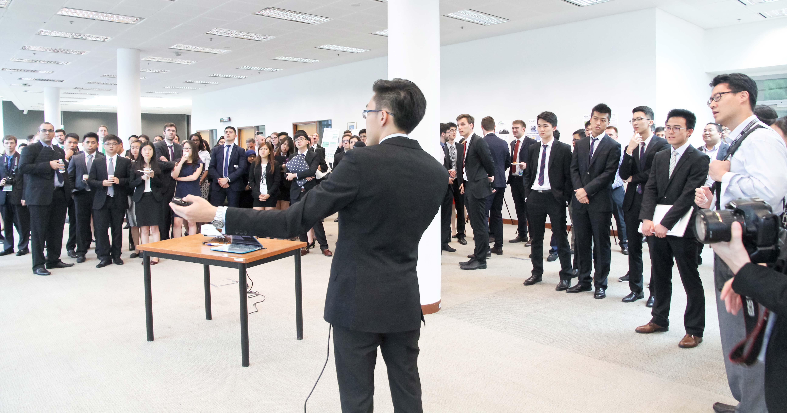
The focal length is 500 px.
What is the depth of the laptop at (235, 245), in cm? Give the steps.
Edges: (212, 247), (262, 247)
Physical span ≈ 32.5 cm
Span in the image = 262 - 212 = 50 px
Depth = focal length · physical span / span in the image = 500 · 32.5 / 50 = 325.0 cm
